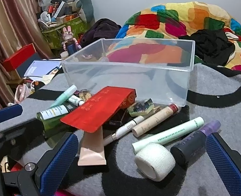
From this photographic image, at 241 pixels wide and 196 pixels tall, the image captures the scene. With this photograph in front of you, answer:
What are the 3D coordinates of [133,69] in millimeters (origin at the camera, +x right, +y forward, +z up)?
(21, 236, 45)

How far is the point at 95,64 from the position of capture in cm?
26.5

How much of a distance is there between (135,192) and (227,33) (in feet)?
2.989

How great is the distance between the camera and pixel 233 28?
70.8 cm

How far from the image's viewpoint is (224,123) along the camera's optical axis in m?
0.192

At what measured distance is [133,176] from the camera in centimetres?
15.9

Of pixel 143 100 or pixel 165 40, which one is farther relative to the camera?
pixel 165 40

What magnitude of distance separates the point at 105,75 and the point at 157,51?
0.534 feet

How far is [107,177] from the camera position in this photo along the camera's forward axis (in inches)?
6.40

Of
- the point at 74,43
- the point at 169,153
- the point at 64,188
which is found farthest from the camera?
the point at 74,43

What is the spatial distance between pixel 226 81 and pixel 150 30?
2.081ft

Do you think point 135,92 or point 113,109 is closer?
point 113,109

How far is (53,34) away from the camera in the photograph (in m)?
1.731

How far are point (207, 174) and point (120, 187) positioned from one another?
10.1cm

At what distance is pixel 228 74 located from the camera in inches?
10.88

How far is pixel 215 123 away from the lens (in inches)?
7.06

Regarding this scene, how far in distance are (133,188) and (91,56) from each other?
1.064 ft

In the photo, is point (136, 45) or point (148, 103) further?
point (136, 45)

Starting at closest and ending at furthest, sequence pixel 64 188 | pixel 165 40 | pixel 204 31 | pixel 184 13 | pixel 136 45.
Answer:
1. pixel 64 188
2. pixel 165 40
3. pixel 136 45
4. pixel 204 31
5. pixel 184 13

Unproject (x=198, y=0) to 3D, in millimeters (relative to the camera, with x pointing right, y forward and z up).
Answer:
(847, 1279, 1102)

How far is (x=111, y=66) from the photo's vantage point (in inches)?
9.93

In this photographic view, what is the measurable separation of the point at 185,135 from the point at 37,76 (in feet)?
3.067

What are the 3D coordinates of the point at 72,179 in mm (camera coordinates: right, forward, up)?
(-64, 167, -103)
